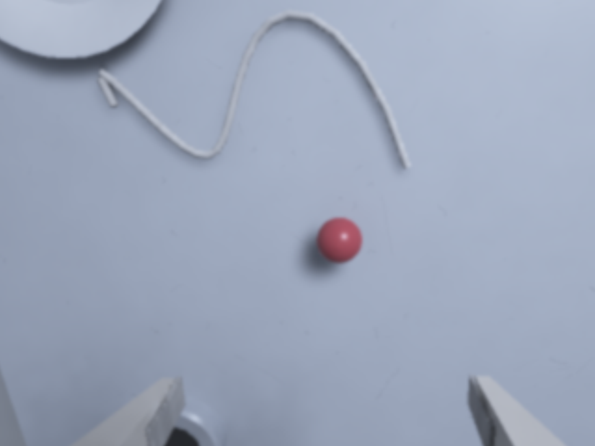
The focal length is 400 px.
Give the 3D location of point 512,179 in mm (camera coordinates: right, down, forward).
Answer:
(177, -35, 305)

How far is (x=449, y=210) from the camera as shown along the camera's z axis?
32.1cm

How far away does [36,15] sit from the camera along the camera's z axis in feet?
1.074

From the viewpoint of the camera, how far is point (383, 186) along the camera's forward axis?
32.6 cm

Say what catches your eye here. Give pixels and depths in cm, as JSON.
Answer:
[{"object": "ball", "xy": [339, 240], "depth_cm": 30.7}]

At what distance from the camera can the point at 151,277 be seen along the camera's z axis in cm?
38.7

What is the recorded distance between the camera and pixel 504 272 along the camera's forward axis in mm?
328

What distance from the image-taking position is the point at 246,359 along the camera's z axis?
1.294ft

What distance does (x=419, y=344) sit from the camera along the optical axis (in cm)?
36.0

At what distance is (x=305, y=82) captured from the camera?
0.314 m

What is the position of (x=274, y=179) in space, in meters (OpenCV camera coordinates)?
(-0.017, -0.037, 0.341)
